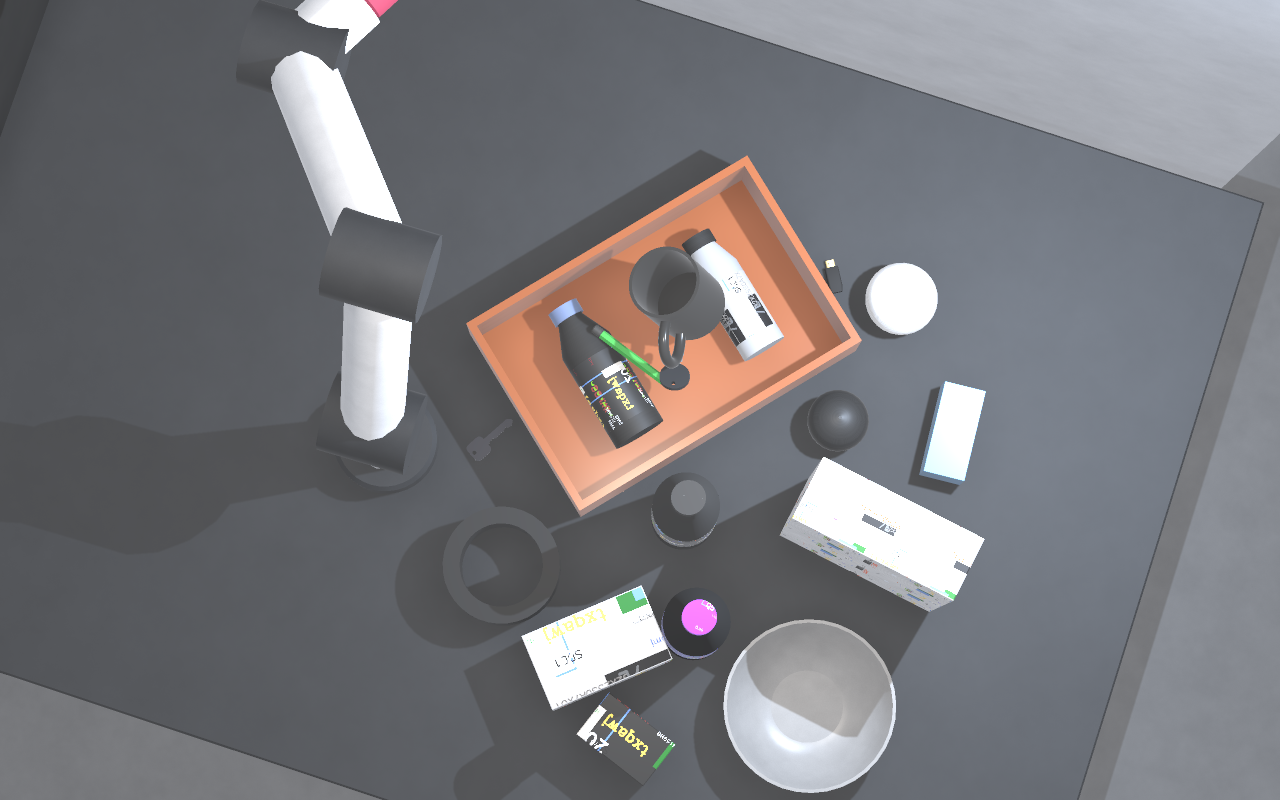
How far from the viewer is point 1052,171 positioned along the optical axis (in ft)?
9.724

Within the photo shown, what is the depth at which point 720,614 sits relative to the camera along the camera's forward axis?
2.752 meters

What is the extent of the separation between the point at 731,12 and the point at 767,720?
0.821m

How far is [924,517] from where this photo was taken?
2710 mm

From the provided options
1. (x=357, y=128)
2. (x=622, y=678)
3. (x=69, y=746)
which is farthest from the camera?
(x=69, y=746)

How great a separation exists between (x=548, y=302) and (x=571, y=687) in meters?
0.365

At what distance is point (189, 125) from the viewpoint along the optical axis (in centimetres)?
296.3

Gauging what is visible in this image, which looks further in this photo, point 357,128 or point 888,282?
point 888,282

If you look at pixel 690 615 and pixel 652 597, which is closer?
pixel 690 615

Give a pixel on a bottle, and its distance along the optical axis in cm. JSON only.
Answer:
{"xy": [684, 510], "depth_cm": 269.4}

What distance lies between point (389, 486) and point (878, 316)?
47.6 cm

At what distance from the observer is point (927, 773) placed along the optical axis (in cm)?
290.0

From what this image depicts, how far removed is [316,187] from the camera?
8.255 feet

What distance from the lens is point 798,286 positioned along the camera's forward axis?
2.947m

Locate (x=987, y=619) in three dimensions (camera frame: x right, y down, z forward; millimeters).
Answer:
(322, 203, 2917)

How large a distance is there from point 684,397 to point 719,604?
0.252 metres

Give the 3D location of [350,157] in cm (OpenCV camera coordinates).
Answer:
(-23.1, -19.3, 251.1)

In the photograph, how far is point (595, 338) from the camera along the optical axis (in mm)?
2891

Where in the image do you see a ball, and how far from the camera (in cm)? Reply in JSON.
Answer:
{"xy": [838, 420], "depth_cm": 287.9}
